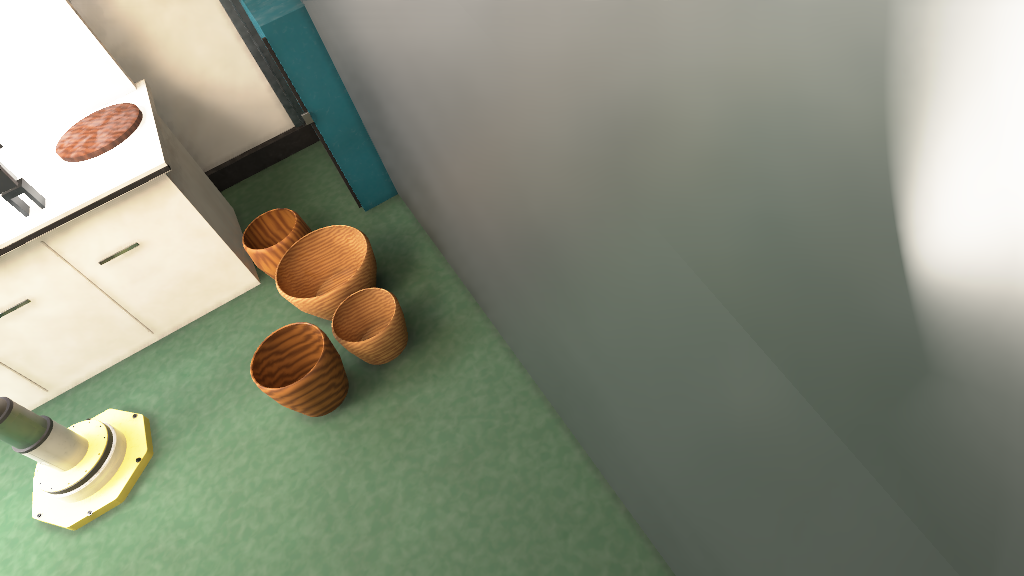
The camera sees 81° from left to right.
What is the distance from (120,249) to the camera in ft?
9.651

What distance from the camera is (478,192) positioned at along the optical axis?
1.569 metres

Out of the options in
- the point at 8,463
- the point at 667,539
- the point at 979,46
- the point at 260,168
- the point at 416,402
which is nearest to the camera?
the point at 979,46

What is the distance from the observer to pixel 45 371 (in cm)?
313.8

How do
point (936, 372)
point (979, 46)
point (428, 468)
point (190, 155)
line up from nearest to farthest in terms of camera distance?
point (979, 46), point (936, 372), point (428, 468), point (190, 155)

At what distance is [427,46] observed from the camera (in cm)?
124.6

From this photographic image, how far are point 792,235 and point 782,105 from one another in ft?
0.400

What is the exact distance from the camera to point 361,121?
328.5cm

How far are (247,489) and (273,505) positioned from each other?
0.170 m

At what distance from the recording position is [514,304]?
79.33 inches

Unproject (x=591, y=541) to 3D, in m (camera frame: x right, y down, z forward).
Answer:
(0.290, 0.924, 2.172)

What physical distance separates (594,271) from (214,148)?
377.4cm

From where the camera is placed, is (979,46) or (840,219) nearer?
(979,46)

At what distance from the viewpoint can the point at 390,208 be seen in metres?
3.627

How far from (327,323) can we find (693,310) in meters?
2.667

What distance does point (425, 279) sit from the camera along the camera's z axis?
3187 millimetres

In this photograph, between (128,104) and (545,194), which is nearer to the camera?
(545,194)

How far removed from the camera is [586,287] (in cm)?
115.2

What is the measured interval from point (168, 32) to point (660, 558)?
149.10 inches

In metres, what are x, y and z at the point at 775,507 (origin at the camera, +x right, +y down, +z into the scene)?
(0.393, 0.327, 0.888)

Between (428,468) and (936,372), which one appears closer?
(936,372)

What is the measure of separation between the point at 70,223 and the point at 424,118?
6.884 feet

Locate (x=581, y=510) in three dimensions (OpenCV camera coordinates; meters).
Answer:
(0.262, 0.840, 2.249)
